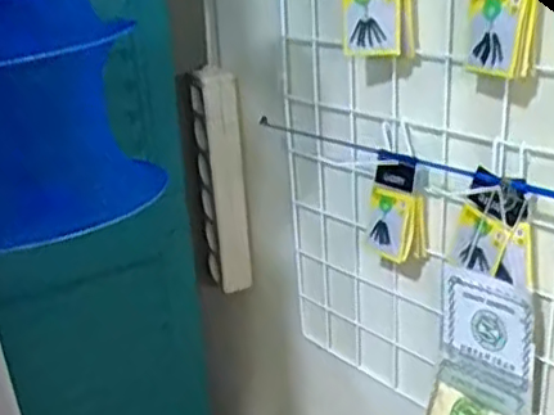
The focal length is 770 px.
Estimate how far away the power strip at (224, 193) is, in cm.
89.2
